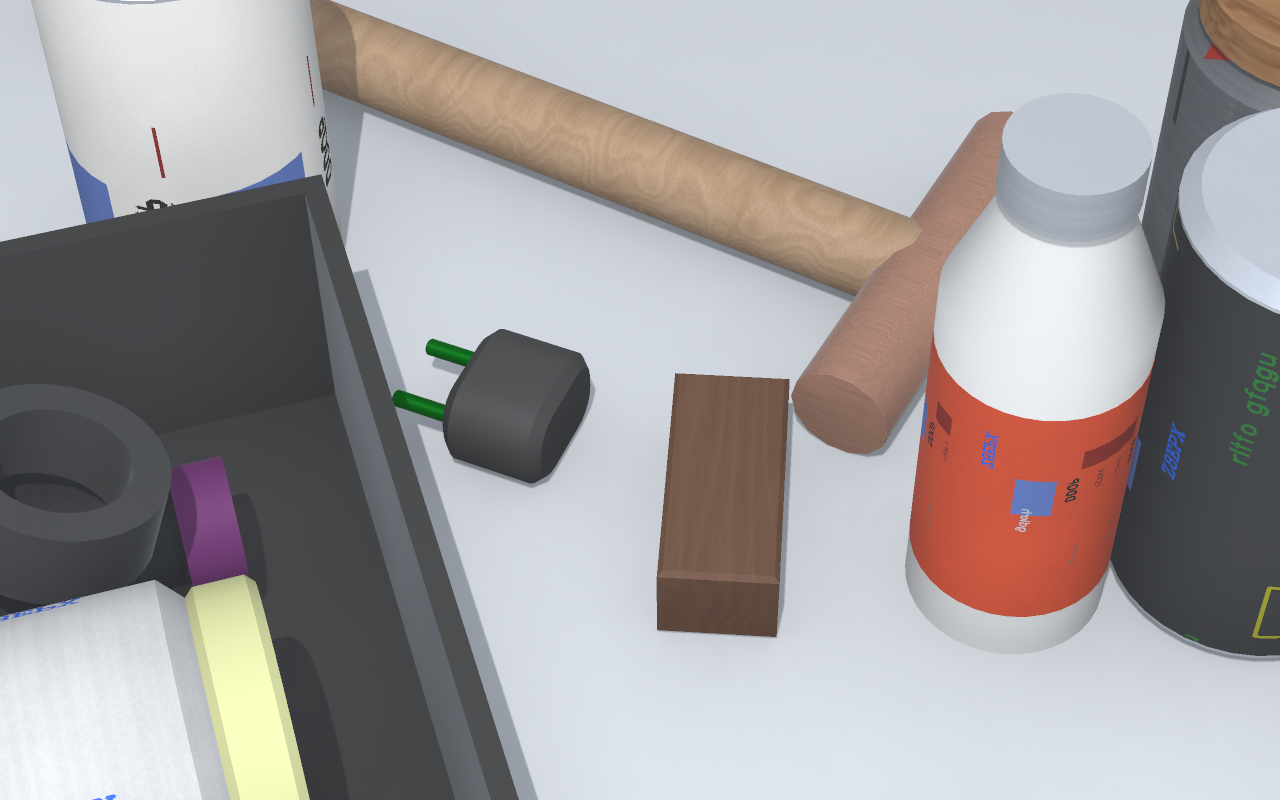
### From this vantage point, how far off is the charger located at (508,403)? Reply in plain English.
Maybe 60.4 cm.

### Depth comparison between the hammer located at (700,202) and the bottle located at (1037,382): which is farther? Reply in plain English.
The hammer, I'd say.

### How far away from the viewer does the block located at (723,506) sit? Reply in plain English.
The depth is 58.4 cm.

